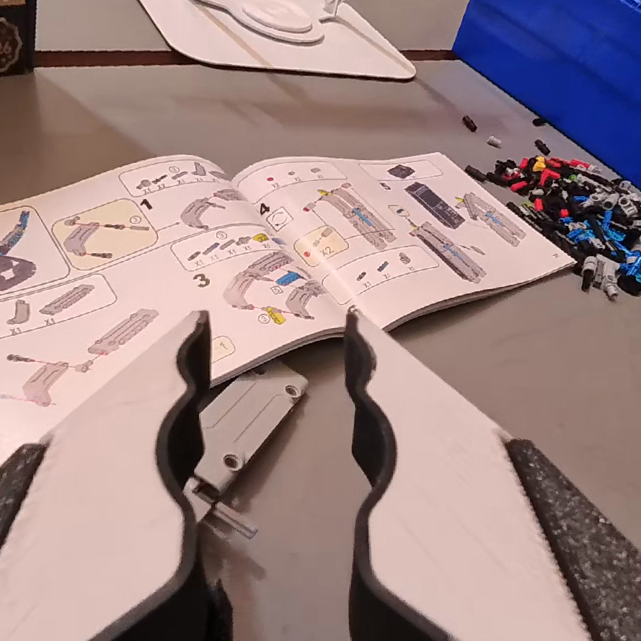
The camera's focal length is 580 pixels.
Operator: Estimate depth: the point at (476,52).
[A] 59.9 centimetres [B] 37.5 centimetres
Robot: A
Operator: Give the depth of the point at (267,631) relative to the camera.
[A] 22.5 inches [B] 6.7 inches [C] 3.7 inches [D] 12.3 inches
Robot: B
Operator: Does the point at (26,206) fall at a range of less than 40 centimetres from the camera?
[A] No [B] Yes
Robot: B
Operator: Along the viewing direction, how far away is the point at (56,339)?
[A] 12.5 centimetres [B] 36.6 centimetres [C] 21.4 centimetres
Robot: C
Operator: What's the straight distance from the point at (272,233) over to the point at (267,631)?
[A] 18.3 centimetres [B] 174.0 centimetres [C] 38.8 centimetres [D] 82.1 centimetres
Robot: A
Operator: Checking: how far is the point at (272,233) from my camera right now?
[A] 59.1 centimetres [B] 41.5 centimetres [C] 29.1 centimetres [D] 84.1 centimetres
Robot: C
